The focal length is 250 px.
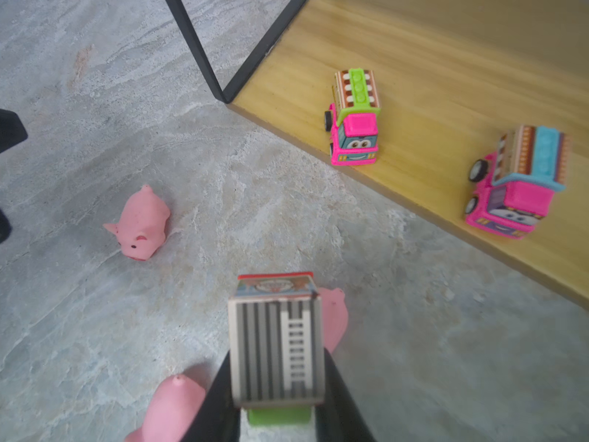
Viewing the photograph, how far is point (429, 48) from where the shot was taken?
20.1 cm

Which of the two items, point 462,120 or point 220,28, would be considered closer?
point 462,120

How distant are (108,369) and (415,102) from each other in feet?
0.92

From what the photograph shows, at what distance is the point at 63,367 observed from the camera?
6.54 inches

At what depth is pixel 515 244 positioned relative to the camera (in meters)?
0.15

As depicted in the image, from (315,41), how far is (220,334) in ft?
0.76

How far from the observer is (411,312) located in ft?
0.52

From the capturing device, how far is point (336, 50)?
0.684 feet

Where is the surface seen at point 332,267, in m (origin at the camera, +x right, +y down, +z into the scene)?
(0.025, 0.030, 0.171)

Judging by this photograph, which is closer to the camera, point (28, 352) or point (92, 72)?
point (28, 352)

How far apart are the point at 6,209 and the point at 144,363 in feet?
0.65

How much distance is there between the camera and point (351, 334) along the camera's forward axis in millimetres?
158

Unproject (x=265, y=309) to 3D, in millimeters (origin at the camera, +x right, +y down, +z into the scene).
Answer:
(-8, 23, 68)

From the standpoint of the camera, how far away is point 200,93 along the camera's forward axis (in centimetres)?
22.5

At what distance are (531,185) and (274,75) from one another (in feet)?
0.60

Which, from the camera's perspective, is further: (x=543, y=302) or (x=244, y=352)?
(x=543, y=302)

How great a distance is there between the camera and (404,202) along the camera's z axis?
17.3 centimetres

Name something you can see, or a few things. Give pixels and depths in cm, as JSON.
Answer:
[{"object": "marbled grey worktop", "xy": [56, 324], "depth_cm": 17.5}]
